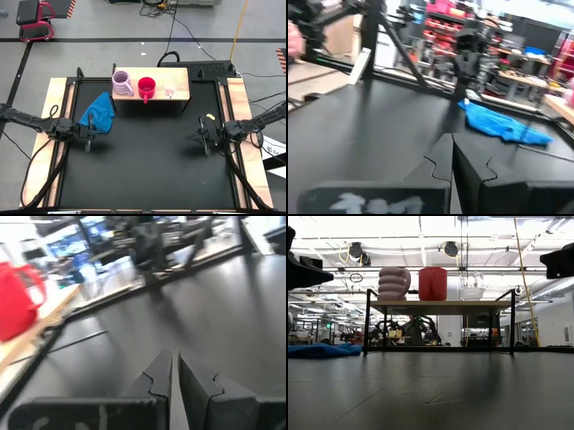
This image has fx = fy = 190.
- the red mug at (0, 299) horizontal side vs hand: left
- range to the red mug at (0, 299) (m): 0.245
